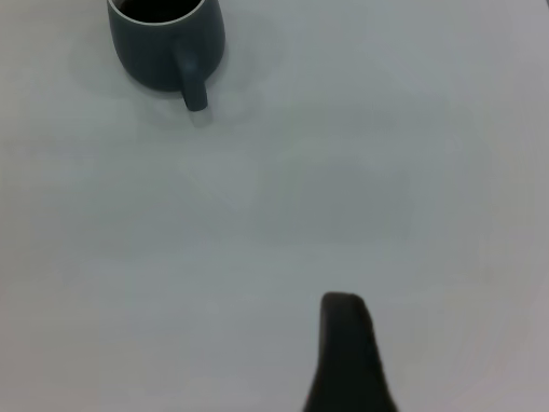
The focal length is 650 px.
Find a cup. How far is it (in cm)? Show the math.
Pixel: (162, 30)
Opposite edges: (113, 43), (222, 21)
Size in pixels = sqrt((222 - 113)**2 + (43 - 21)**2) = 111 px
True size ~ 9.5 cm
Depth = focal length * true size / size in pixels = 650 * 9.5 / 111 = 55.6 cm
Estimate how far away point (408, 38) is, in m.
0.608
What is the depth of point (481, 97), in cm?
57.6
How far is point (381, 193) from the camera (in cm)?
52.9
